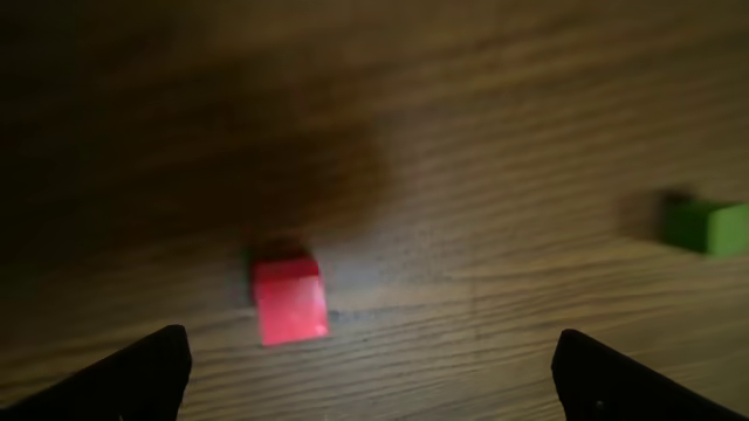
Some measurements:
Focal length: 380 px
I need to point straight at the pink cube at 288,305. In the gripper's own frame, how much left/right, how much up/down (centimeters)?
3.2 cm left, 2.4 cm down

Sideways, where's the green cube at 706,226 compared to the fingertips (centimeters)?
17.7 cm right

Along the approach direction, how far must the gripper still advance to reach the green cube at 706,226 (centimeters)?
Roughly 10.9 cm

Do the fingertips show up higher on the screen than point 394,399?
Yes

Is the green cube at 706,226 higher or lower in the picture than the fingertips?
Higher

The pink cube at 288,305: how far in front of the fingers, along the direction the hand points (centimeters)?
Roughly 4.4 cm

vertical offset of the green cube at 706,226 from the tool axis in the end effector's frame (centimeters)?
2.1 cm down

